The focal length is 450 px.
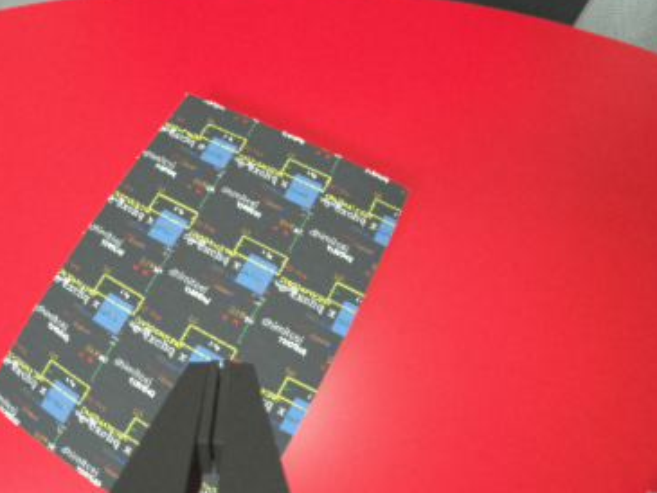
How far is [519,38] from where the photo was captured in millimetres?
330

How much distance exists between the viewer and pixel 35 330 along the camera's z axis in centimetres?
18.3

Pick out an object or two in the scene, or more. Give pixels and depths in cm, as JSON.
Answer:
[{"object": "book", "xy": [198, 286], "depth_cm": 20.4}]

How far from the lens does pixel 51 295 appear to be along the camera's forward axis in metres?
0.191

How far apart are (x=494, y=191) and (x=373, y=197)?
86 millimetres

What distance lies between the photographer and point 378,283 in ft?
0.769

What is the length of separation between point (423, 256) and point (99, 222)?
0.566 feet

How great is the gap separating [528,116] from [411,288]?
0.164 metres

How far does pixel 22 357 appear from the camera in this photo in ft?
0.581

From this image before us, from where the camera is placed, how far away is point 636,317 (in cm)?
25.0

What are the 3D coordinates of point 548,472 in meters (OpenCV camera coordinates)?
(0.125, 0.121, 0.208)

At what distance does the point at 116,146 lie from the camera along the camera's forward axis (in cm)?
24.3

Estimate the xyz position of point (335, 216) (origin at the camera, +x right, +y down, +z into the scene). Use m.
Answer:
(0.004, -0.015, 0.228)

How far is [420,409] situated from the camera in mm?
213
